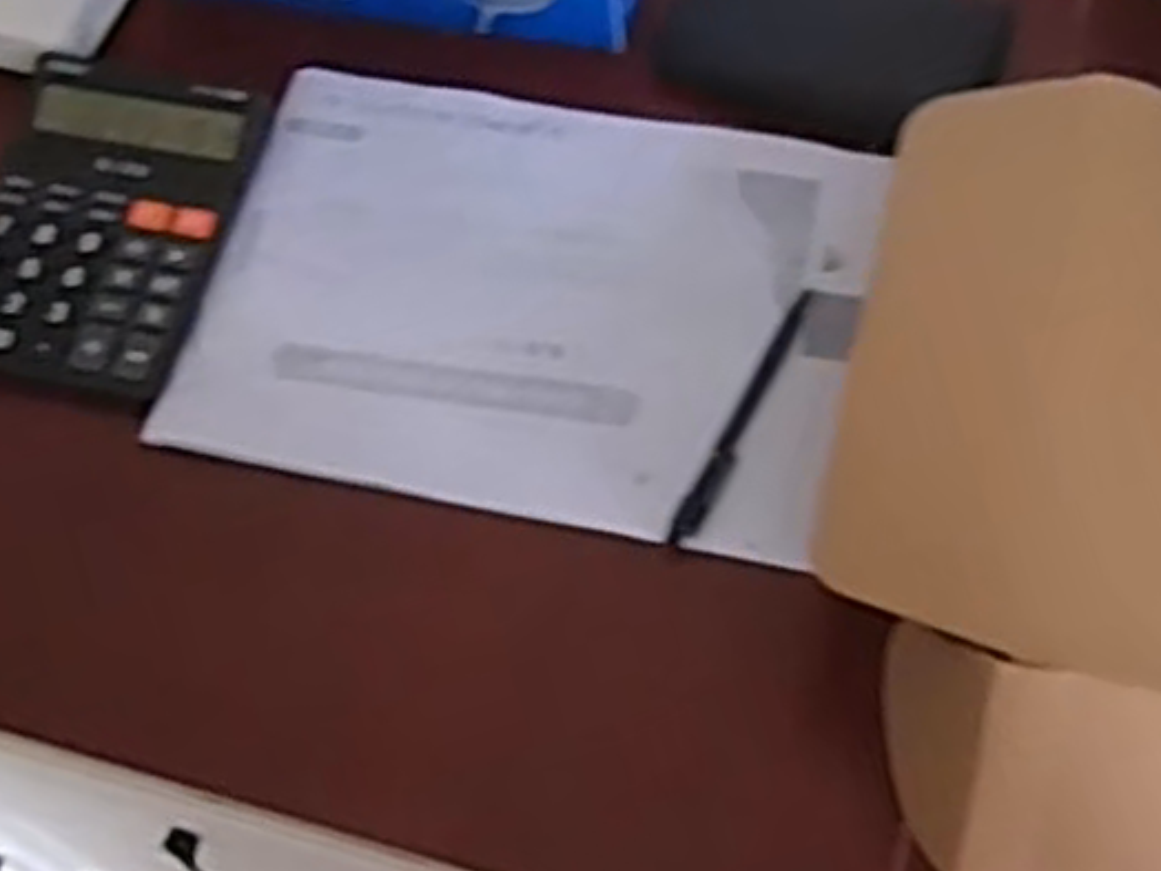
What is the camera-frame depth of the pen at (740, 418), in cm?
66.9
